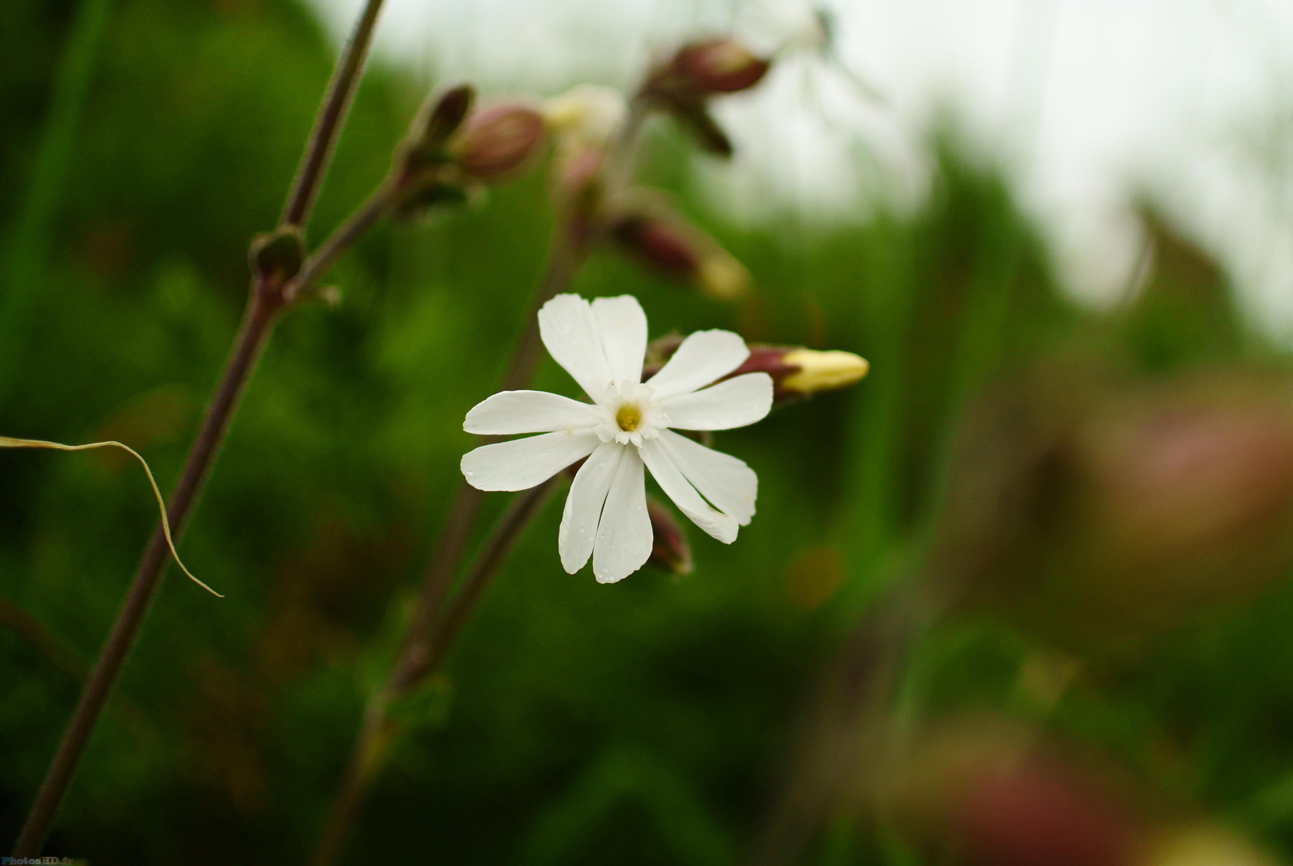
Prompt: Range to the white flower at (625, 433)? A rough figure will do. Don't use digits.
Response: eighty-four millimetres

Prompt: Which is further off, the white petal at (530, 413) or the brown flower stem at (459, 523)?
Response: the brown flower stem

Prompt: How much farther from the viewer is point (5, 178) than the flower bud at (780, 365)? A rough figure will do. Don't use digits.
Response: sixty millimetres

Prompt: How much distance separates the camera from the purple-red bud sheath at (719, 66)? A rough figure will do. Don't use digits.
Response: one hundred fifteen millimetres

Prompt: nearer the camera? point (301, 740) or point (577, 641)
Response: point (301, 740)

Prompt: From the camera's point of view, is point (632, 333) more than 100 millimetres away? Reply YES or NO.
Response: NO

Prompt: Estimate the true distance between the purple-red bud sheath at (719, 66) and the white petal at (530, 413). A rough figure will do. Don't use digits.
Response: fifty-four millimetres

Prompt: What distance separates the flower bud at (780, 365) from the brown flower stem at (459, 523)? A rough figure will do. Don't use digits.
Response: forty-one millimetres

